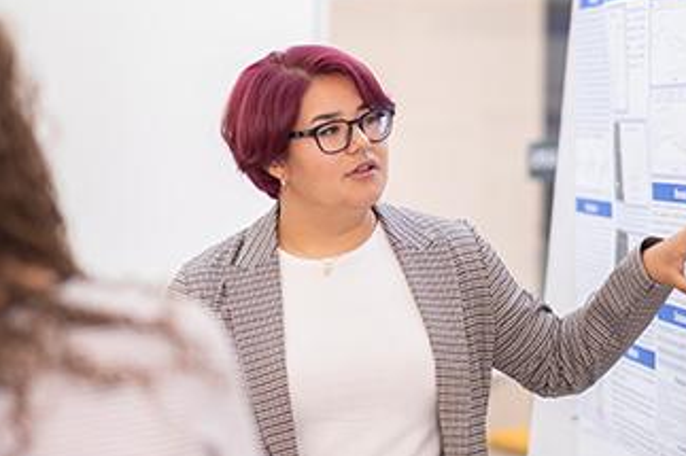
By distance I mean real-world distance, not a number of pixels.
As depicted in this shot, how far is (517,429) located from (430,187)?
1095 mm

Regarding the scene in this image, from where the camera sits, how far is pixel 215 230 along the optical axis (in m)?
3.97

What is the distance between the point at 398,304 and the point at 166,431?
1.21m

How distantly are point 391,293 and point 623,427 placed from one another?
64 cm

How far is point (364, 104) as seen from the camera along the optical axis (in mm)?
2725

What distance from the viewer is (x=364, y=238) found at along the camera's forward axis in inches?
109

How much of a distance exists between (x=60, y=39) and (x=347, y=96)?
1.34m

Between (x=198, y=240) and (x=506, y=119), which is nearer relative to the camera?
(x=198, y=240)

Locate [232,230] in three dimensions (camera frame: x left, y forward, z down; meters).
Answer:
(0.25, 3.99, 0.00)

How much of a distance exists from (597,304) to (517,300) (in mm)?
132

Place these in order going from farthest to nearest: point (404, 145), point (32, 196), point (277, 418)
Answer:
1. point (404, 145)
2. point (277, 418)
3. point (32, 196)

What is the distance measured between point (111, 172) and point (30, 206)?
2.40 metres

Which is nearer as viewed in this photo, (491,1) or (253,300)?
(253,300)

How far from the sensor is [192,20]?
3931 mm

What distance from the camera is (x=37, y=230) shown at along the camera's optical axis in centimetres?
155

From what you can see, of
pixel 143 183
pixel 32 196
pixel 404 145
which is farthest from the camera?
pixel 404 145

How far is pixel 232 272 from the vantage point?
9.02 feet

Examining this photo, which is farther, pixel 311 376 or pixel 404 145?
pixel 404 145

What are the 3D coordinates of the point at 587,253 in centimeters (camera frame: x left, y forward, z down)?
(-45, 328, 5)

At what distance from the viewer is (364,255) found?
2.76 m

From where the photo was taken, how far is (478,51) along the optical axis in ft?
23.4

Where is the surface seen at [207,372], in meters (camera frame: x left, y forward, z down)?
(0.12, 1.54, 0.13)

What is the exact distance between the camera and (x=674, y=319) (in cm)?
288
